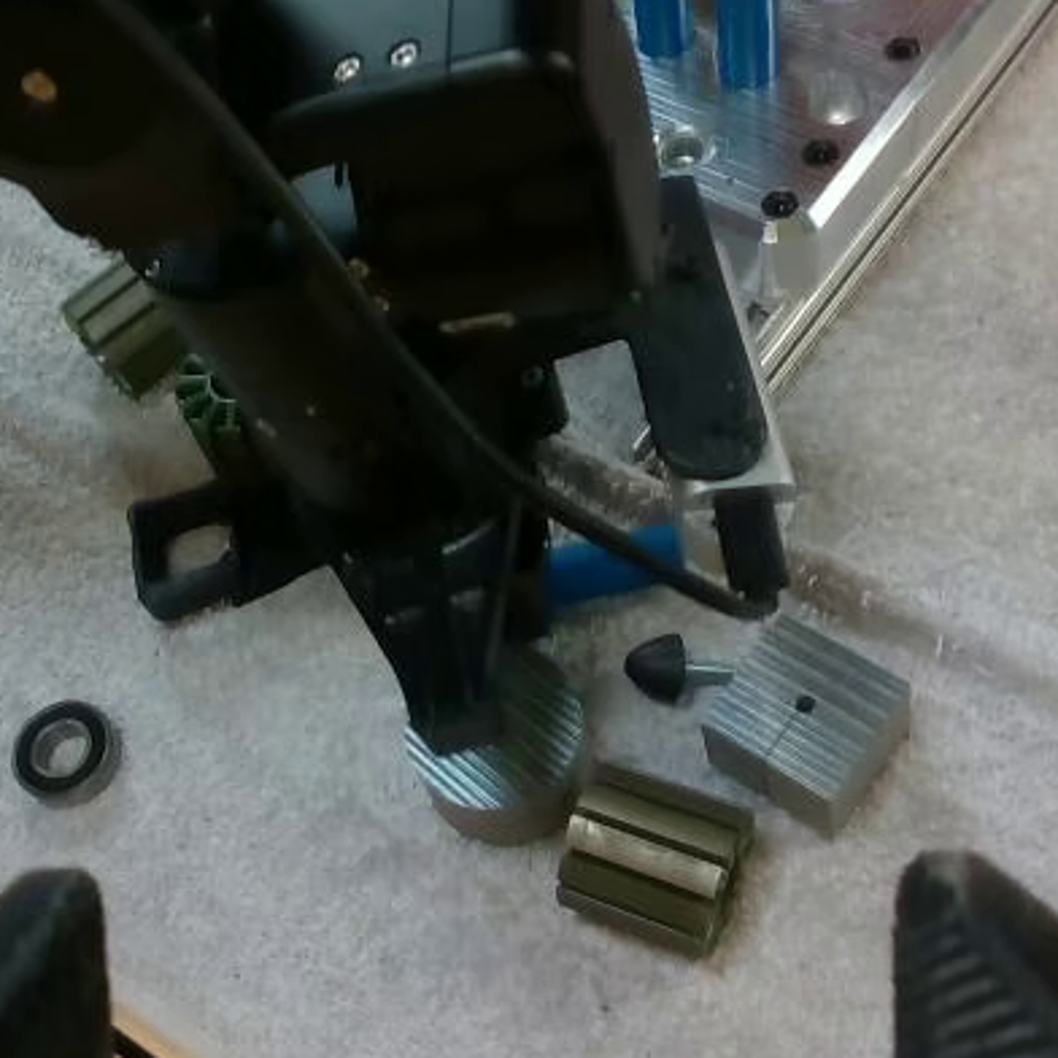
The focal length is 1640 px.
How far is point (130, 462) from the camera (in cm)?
55.0
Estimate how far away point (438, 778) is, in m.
0.441
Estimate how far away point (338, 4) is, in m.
0.277
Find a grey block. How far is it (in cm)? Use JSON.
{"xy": [808, 719], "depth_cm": 43.3}
